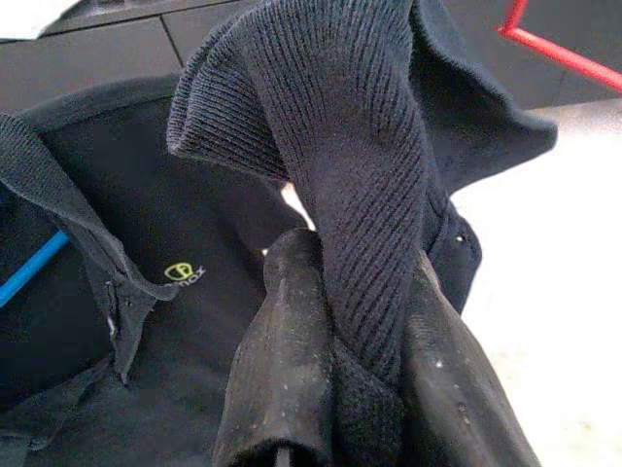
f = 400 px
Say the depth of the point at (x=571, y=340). 31.6 inches
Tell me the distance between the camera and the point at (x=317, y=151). 2.9 inches
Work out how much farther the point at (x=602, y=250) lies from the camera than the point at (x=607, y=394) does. 6.4 inches
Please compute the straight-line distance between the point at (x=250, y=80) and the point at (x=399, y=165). 1.4 inches
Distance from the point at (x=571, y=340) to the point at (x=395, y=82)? 36.7 inches
